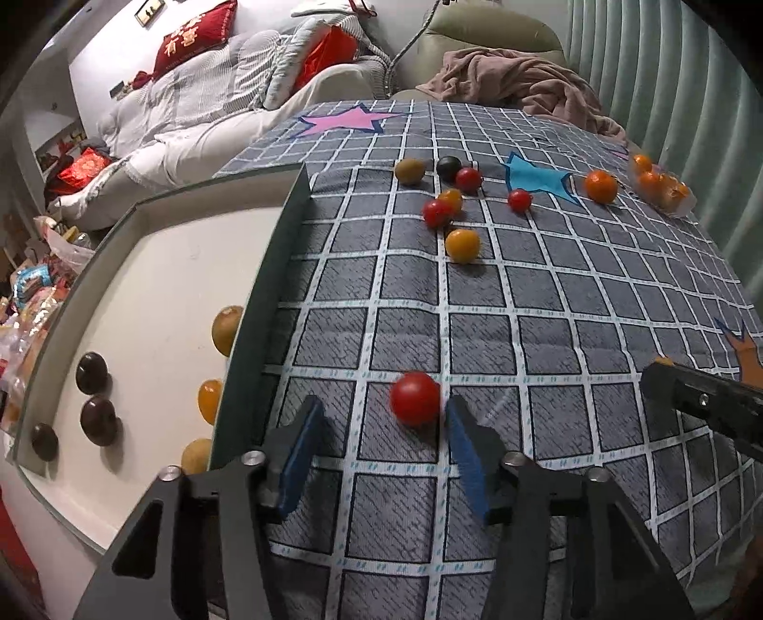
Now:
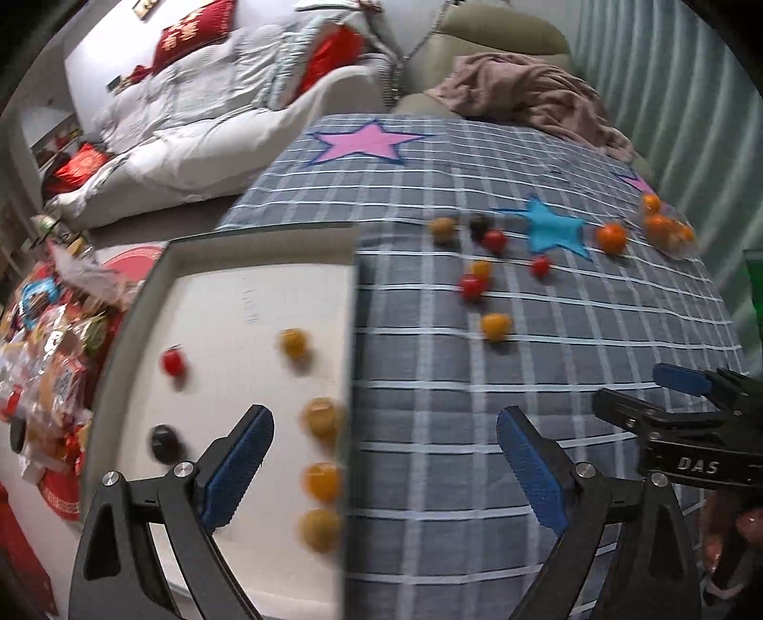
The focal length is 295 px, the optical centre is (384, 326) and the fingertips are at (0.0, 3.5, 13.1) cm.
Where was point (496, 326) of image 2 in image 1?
[462, 246]
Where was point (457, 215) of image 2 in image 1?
[429, 162]
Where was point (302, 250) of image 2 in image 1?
[260, 196]
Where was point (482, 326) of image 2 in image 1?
[446, 248]
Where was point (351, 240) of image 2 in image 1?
[304, 180]
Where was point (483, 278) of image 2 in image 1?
[451, 207]
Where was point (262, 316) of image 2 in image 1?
[208, 256]
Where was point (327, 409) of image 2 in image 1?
[230, 313]
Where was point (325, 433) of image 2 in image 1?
[225, 340]
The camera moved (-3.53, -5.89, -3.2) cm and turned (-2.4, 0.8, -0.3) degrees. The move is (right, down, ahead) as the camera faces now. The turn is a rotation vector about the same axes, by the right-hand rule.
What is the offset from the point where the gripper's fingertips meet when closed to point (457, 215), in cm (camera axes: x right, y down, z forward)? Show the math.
In image 1: (429, 162)
Lens distortion: too large to triangulate
Estimated depth ≈ 29.1 cm
Right of the camera ≈ 7.7 cm
Down from the camera ≈ -11.7 cm
From the fingertips = (right, down, depth) − fingertips = (7.7, -11.7, 29.1) − (0.0, 3.5, 13.1) = (7.7, -15.2, 16.0) cm
Between the fingers? no
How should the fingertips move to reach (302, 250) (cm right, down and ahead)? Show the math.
In image 1: (260, 196)
Lens distortion: too large to triangulate
Estimated depth ≈ 25.8 cm
Right of the camera ≈ -7.6 cm
Down from the camera ≈ -7.0 cm
From the fingertips = (right, down, depth) − fingertips = (-7.6, -7.0, 25.8) − (0.0, 3.5, 13.1) = (-7.6, -10.5, 12.7) cm
Between the fingers? no
